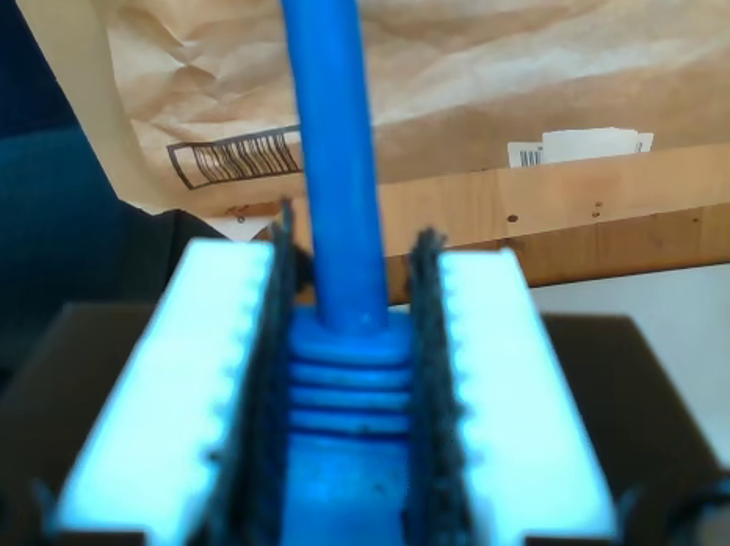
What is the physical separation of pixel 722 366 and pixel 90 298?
1382 mm

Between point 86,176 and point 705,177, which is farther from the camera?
point 86,176

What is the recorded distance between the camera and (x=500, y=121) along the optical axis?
50.4 cm

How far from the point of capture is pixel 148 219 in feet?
4.258

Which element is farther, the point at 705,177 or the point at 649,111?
the point at 705,177

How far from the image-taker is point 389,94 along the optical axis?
0.495 m

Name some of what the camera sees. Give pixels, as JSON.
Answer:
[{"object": "cable", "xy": [334, 136]}]

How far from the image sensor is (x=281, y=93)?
49.9cm

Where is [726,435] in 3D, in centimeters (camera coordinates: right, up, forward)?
(71.3, -32.2, 188.8)

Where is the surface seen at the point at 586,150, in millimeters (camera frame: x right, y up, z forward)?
(123, 68, 528)

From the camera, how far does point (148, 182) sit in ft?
1.817

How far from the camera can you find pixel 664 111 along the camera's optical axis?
19.61 inches

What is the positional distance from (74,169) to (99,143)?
2.597 ft

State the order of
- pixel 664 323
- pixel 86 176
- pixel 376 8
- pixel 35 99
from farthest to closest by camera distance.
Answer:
pixel 664 323, pixel 86 176, pixel 35 99, pixel 376 8

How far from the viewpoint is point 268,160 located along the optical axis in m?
0.526

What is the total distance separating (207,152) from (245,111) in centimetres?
3.4

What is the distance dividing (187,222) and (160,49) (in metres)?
0.918

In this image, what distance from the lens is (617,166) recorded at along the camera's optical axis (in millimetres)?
682
